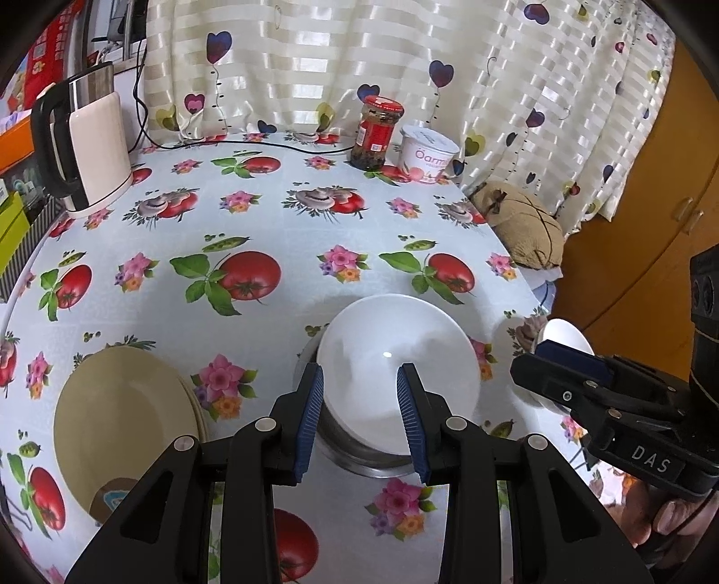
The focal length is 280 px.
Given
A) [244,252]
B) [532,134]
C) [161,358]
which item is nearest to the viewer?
[161,358]

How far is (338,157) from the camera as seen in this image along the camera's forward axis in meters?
0.48

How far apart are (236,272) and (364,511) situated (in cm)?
25.3

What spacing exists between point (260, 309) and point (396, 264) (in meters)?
0.17

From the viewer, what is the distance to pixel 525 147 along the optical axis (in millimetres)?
603

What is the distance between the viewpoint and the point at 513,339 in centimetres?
30.1

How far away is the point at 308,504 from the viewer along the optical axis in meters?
0.16

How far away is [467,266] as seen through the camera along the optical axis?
36.0 centimetres

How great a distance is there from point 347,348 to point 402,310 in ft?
0.16

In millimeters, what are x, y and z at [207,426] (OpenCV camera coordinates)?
(-117, 97, 178)

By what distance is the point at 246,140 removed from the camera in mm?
461

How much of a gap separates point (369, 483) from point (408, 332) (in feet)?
0.40

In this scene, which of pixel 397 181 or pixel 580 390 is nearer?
pixel 580 390

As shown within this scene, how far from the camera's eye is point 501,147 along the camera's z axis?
543 mm

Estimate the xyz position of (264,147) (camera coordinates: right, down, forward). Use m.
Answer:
(-0.180, -0.300, 0.454)

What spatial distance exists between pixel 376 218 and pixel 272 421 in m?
0.34

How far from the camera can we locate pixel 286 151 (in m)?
0.46

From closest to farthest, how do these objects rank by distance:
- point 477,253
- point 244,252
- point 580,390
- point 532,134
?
point 580,390, point 244,252, point 477,253, point 532,134

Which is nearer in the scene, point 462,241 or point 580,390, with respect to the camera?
point 580,390

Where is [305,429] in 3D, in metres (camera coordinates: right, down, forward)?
(-0.017, 0.041, 0.082)

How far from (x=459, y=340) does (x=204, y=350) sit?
210 millimetres

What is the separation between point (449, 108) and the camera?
0.46 m

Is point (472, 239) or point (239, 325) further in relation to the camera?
point (472, 239)
